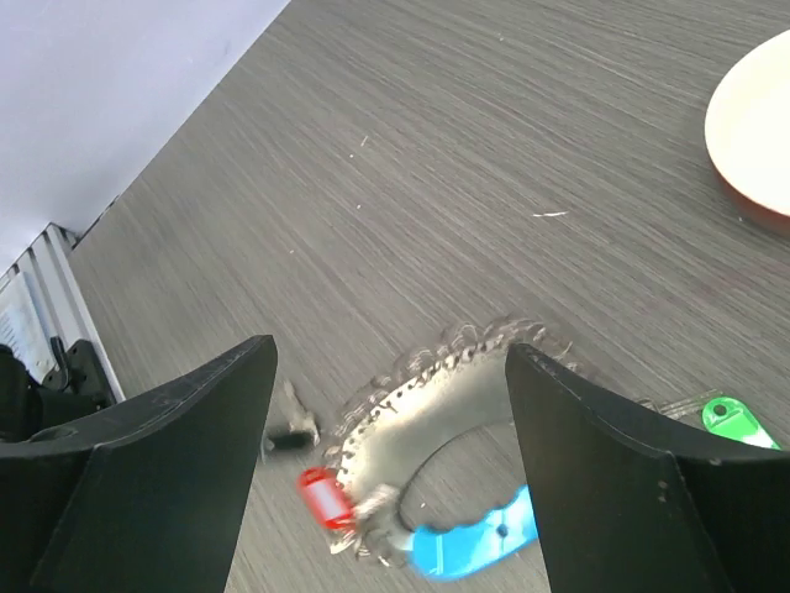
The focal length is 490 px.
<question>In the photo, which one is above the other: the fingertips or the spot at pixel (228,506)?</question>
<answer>The fingertips appear above the spot at pixel (228,506) in the photo.</answer>
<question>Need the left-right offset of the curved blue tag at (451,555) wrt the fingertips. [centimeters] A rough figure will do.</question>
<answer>Looks like 4 centimeters to the right.</answer>
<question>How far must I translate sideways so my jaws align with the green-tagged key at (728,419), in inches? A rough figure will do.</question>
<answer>Roughly 7 inches to the right for the green-tagged key at (728,419).</answer>
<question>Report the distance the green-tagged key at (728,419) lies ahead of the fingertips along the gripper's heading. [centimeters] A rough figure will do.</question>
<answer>3 centimeters forward.</answer>
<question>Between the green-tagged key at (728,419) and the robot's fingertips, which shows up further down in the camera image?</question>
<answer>The green-tagged key at (728,419) is further down in the camera image.</answer>
